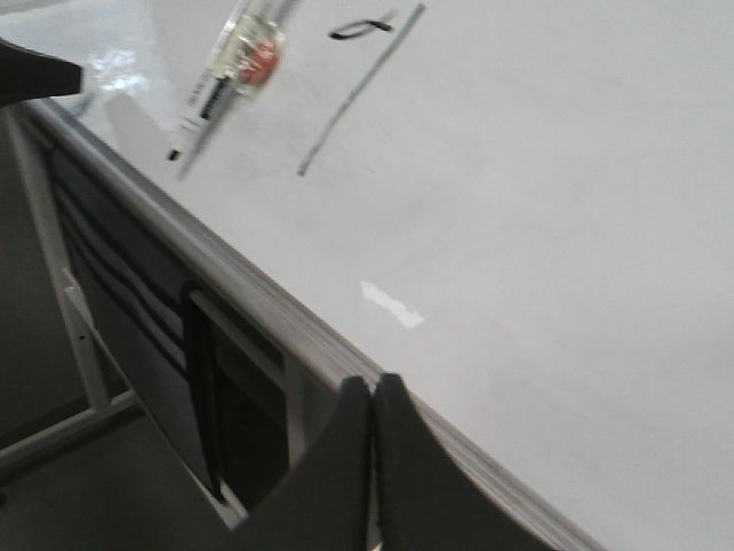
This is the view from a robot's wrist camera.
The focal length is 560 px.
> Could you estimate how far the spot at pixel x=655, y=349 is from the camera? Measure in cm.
About 17.2 cm.
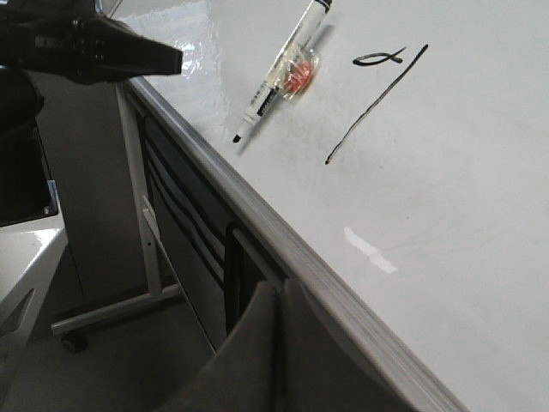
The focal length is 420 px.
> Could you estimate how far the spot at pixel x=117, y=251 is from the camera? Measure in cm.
About 116.2 cm.
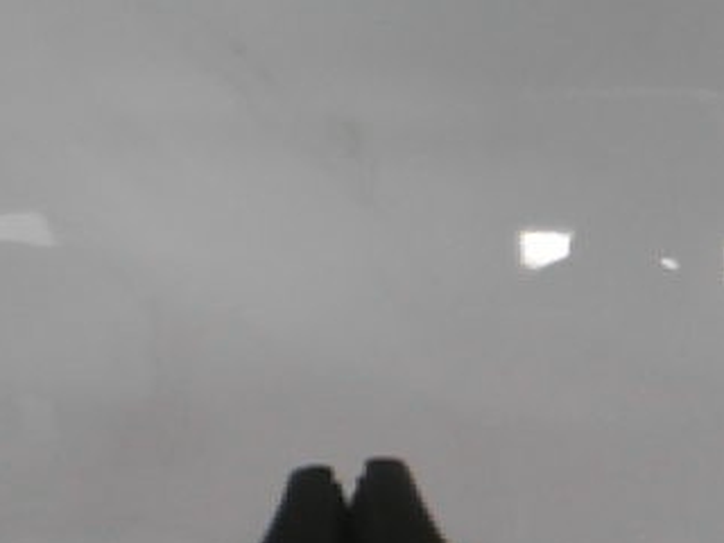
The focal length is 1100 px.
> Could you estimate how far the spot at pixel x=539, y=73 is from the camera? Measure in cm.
About 16.5 cm.
